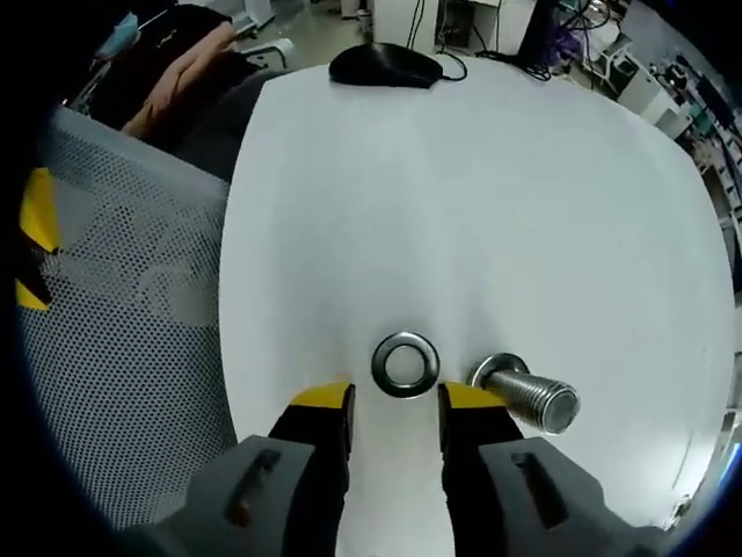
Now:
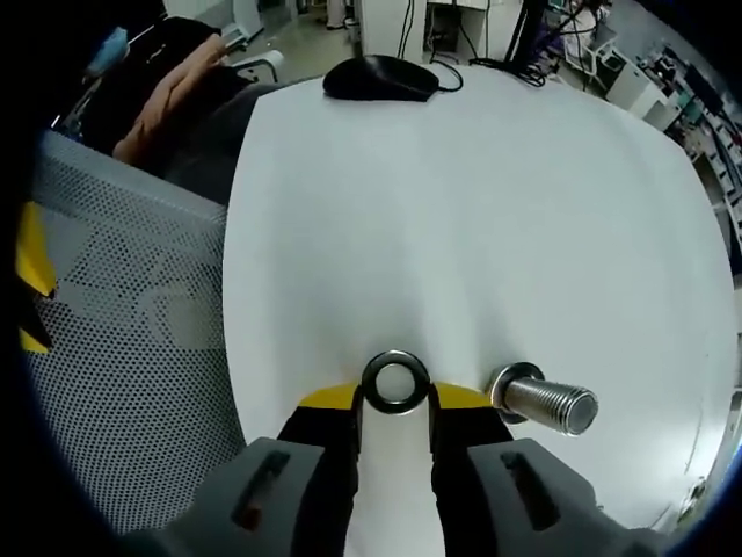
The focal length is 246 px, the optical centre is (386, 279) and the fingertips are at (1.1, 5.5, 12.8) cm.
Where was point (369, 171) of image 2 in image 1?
[370, 154]
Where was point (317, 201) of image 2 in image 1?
[318, 181]
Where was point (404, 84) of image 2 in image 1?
[407, 71]
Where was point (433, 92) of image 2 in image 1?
[435, 80]
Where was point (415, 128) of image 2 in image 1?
[418, 116]
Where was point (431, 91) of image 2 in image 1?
[434, 79]
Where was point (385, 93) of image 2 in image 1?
[389, 80]
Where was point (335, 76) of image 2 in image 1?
[341, 61]
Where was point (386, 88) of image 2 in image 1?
[390, 75]
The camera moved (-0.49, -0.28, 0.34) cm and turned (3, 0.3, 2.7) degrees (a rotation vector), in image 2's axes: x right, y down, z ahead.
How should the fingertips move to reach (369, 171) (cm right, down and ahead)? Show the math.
Same point in image 1: (370, 154)
Lens distortion: small
Without the rotation = (370, 154) rotated by (-3, -0.3, -2.7) degrees = (364, 171)
Disparity in x = 364 - 369 = -5 px, too small to triangulate
Depth ≈ 16.3 cm
Right of the camera ≈ -1.2 cm
Down from the camera ≈ -7.7 cm
From the fingertips = (right, down, depth) - fingertips = (-1.2, -7.7, 16.3) - (1.1, 5.5, 12.8) = (-2.3, -13.2, 3.5) cm
Between the fingers? no
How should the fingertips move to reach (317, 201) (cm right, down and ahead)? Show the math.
Same point in image 1: (318, 181)
Lens distortion: small
Without the rotation = (318, 181) rotated by (-3, -0.3, -2.7) degrees = (314, 199)
Disparity in x = 314 - 317 = -3 px, too small to triangulate
Depth ≈ 15.8 cm
Right of the camera ≈ -4.8 cm
Down from the camera ≈ -5.3 cm
From the fingertips = (right, down, depth) - fingertips = (-4.8, -5.3, 15.8) - (1.1, 5.5, 12.8) = (-5.9, -10.8, 3.0) cm
Between the fingers? no
